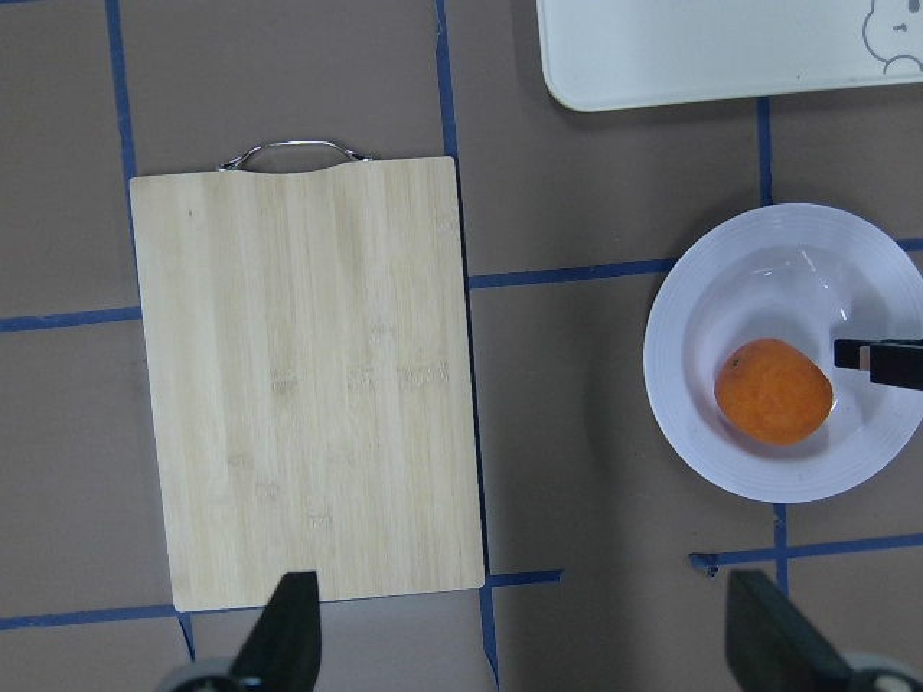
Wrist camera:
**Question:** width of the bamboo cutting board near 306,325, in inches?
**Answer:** Roughly 9.6 in

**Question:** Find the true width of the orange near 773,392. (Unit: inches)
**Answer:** Roughly 3.0 in

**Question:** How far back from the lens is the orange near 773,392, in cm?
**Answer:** Roughly 46.6 cm

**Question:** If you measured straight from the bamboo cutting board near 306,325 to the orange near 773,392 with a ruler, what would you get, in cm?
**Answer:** Roughly 34.3 cm

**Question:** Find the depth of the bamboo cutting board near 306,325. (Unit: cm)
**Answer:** Roughly 50.7 cm

